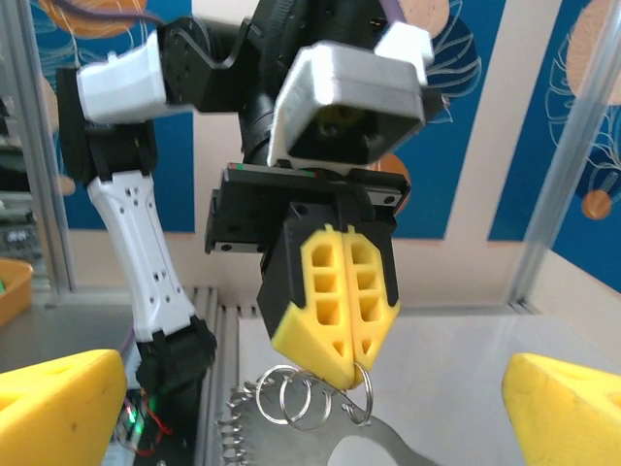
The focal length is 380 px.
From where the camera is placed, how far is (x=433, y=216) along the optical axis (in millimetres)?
823

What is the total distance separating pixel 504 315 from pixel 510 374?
0.846 m

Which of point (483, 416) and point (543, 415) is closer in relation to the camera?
point (543, 415)

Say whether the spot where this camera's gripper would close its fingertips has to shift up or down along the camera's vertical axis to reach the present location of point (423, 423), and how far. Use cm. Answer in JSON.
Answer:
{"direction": "down", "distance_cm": 24.3}

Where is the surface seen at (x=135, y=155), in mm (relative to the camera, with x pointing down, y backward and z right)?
(-89, -439, -200)

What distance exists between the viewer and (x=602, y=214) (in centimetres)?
75.0

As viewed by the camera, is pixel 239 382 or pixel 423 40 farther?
pixel 239 382

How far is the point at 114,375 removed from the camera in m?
0.091

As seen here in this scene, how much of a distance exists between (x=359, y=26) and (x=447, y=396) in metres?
0.580

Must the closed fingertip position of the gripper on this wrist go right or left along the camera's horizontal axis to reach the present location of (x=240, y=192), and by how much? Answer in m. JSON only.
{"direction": "left", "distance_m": 0.031}

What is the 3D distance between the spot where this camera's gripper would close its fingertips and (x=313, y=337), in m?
0.053

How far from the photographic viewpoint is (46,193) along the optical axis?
0.662 meters

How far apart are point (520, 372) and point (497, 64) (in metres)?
0.772

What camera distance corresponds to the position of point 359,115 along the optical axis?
0.127 m

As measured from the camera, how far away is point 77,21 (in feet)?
1.909

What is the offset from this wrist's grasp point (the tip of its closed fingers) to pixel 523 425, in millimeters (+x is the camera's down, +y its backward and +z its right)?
(11, 7, 48)

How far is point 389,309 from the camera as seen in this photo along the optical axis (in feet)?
0.535

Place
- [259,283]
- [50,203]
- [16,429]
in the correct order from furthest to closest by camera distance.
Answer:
1. [259,283]
2. [50,203]
3. [16,429]

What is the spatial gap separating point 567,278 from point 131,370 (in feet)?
2.894

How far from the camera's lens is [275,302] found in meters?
0.164

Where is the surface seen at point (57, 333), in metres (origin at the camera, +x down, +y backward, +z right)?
(0.168, -0.632, -0.420)

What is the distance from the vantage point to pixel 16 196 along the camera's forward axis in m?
1.087

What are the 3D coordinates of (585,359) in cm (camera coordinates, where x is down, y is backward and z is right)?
(23.7, -70.8, 52.0)

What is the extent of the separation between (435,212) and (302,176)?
2.302 feet

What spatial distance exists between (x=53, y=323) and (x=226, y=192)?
660mm

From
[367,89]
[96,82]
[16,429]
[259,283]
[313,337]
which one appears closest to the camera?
[16,429]

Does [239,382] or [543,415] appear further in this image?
[239,382]
